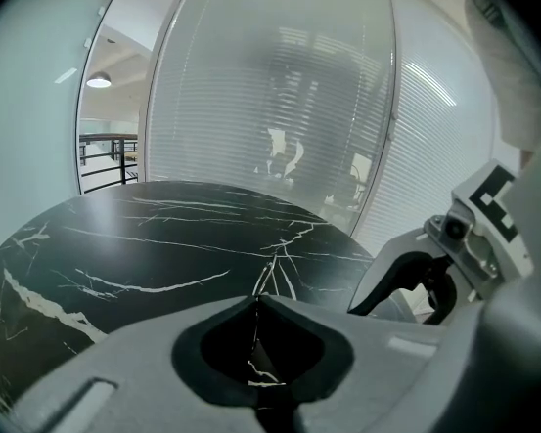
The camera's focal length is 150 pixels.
measured depth of pixel column 332, row 151 (inches) ... 23.0
sensor-to-pixel column 143, row 223 distance (inches) ... 8.5
front-most of pixel column 337, row 220, pixel column 145, row 191 ... pixel column 145, row 191
measured distance pixel column 259, row 207 to pixel column 258, row 118 (inches) ... 15.4
